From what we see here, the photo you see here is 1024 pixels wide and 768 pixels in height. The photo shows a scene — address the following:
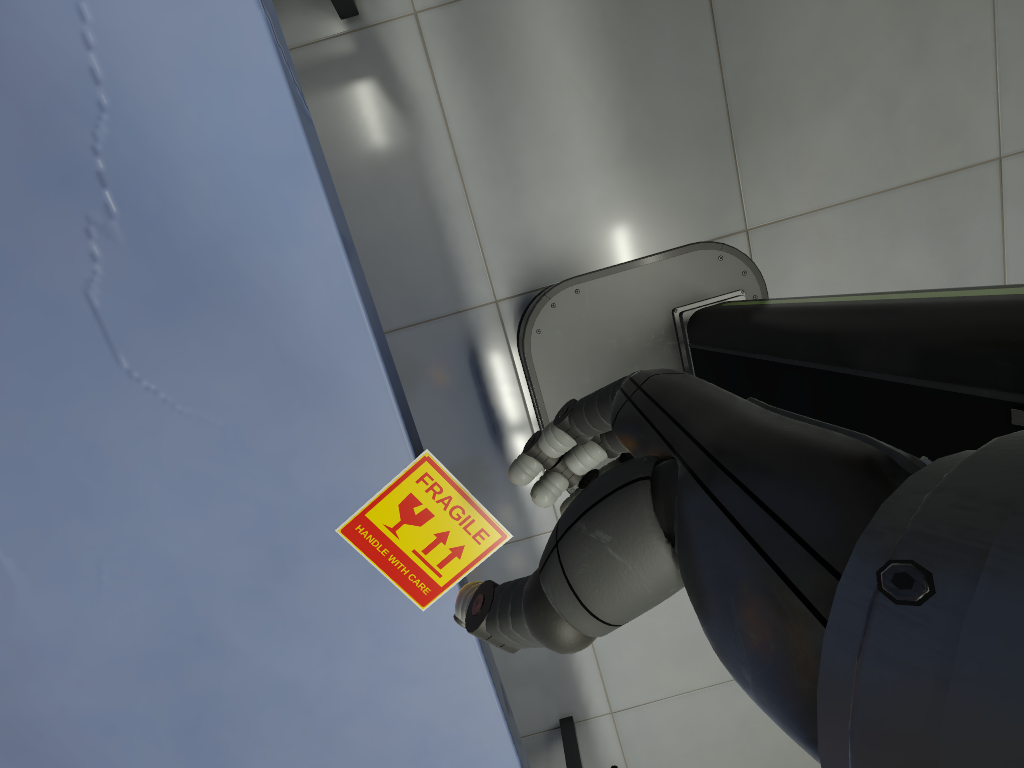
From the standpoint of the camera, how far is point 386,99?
826mm

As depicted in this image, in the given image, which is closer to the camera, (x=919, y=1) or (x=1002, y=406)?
(x=1002, y=406)

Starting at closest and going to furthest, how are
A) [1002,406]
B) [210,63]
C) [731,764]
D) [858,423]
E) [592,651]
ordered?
1. [210,63]
2. [1002,406]
3. [858,423]
4. [592,651]
5. [731,764]

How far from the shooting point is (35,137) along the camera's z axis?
147 millimetres

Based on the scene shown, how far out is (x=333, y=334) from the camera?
0.164 meters

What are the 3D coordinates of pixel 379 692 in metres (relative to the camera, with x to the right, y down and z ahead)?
(-0.066, 0.155, 0.195)

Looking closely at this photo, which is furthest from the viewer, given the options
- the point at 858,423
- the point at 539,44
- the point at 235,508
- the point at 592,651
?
the point at 592,651

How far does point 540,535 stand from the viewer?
3.338ft

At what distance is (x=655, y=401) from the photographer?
92mm

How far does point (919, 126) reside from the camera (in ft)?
2.879

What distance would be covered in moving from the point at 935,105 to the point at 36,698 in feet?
5.134

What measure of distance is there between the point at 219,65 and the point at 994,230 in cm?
149.9

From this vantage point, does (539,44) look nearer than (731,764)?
Yes

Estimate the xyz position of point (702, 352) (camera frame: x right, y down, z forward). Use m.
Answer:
(0.310, -0.051, 0.634)

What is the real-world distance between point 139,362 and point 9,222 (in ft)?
0.223

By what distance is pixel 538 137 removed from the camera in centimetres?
85.0

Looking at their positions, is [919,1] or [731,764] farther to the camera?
[731,764]

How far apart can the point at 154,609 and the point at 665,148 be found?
105.7 centimetres

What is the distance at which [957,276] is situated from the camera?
94.2cm

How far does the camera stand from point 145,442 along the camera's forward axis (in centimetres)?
16.9

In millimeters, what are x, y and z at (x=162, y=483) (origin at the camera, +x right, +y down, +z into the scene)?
(-154, 44, 172)

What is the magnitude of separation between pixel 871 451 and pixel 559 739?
58.59 inches

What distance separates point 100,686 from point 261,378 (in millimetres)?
177
